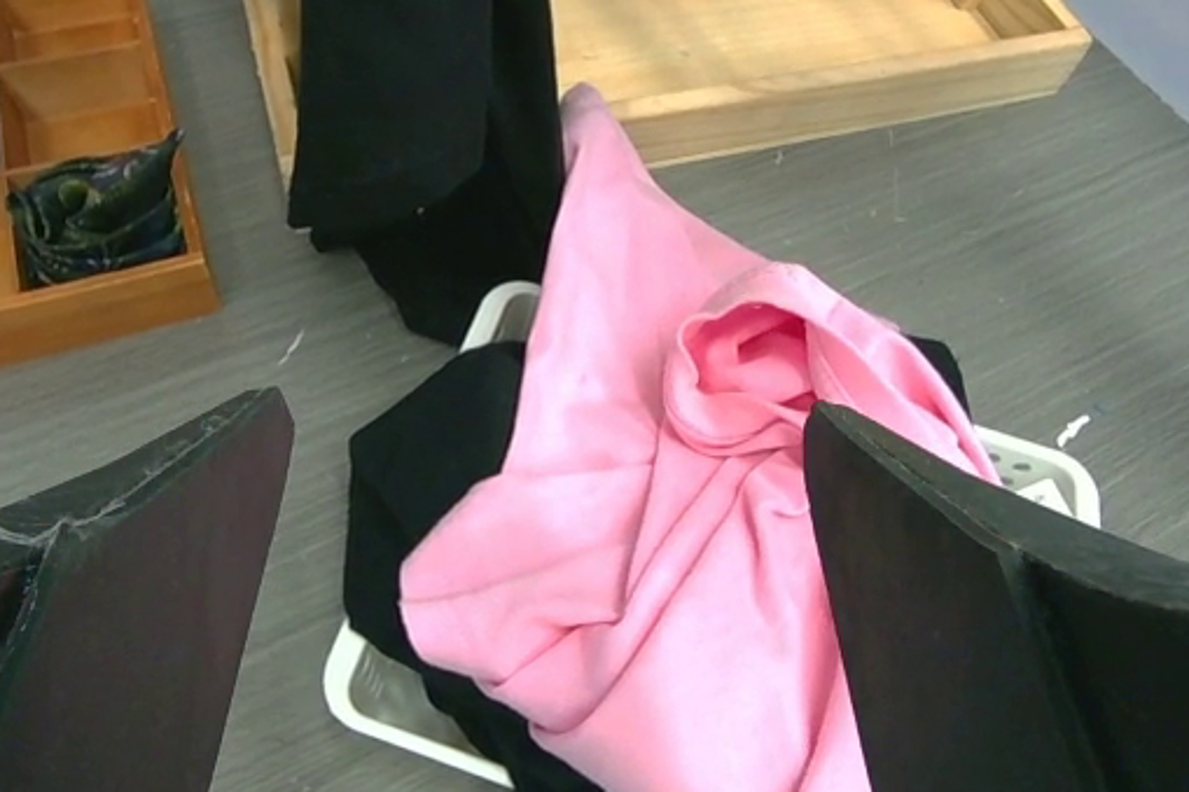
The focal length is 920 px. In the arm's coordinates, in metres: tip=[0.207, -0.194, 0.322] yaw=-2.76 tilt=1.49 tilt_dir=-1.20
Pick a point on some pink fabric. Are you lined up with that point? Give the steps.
Pink fabric: at (622, 587)
Where the gripper would land if lowered vertically: (497, 634)
Error right in the picture ≈ 0.037 m
Error up in the picture ≈ 0.016 m
Picture right, in the arm's axes = (cos(yaw), sin(yaw)) = (cos(-2.76), sin(-2.76)) = (-0.928, -0.372)
Picture up, in the arm's axes = (-sin(yaw), cos(yaw)) = (0.372, -0.928)
Move = error right * picture right + error up * picture up = 0.037 * (-0.928, -0.372) + 0.016 * (0.372, -0.928) = (-0.028, -0.029) m
Goal = tip + move = (0.207, -0.194) + (-0.028, -0.029) = (0.179, -0.223) m
Distance to move = sqrt((-0.028)^2 + (-0.029)^2) = 0.040 m
Lined up (within 0.02 m)? 0.040 >= 0.02, so no
